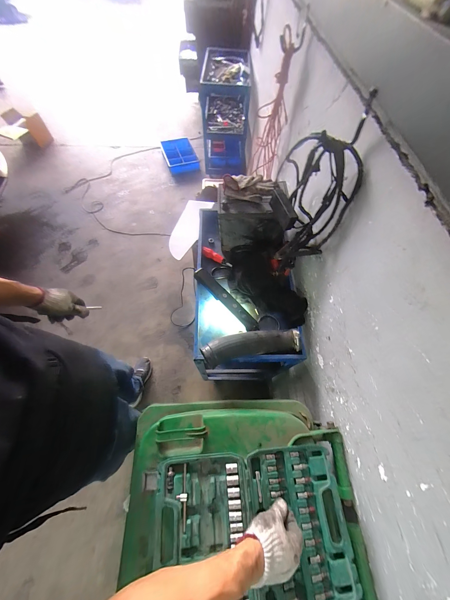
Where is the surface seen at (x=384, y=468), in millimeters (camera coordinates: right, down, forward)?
(315, 334, 431)

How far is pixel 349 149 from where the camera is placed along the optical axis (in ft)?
1.649

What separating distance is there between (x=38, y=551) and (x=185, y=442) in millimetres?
1070

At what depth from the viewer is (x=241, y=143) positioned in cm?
222.5

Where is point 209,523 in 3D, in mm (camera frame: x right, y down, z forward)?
(-32, 470, 459)

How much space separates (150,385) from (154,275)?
0.804 metres

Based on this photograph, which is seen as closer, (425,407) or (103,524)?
(425,407)

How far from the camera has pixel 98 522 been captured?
3.394 feet

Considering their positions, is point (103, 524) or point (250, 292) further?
point (103, 524)

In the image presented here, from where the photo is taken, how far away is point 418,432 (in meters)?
0.358

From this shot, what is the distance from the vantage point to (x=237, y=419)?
55.9 cm

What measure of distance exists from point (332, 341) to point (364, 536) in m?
0.429

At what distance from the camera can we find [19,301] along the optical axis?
1.649 feet

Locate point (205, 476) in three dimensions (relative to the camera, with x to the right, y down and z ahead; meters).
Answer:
(-0.044, 0.394, 0.486)

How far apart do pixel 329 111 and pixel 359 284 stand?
550 millimetres

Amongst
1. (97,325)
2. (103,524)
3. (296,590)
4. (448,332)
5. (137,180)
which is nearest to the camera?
(448,332)

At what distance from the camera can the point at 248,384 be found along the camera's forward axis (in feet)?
4.216

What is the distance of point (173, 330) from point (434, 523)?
134.1cm

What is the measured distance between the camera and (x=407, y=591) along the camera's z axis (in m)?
0.380

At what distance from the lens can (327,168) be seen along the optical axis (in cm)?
60.7

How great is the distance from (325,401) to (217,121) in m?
2.336

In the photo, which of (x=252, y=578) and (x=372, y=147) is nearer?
(x=252, y=578)

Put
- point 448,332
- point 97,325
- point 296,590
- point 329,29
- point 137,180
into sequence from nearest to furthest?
point 448,332, point 296,590, point 329,29, point 97,325, point 137,180
